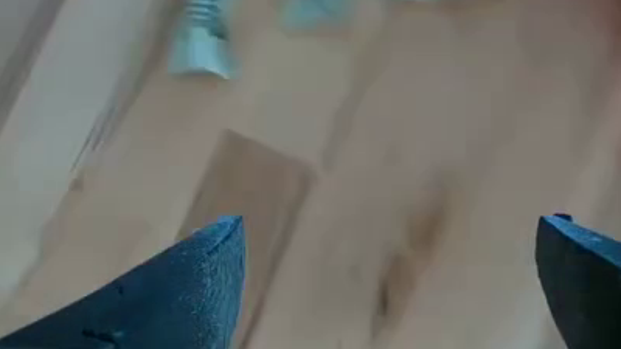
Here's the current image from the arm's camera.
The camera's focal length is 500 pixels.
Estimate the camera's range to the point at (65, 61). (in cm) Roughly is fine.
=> 21 centimeters
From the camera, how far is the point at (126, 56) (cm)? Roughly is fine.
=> 21 centimeters
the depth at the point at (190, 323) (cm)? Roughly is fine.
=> 8 centimeters
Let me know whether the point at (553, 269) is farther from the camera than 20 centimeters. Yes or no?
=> no
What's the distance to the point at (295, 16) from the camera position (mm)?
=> 193 millimeters
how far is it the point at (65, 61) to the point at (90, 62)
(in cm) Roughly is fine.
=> 1 centimeter
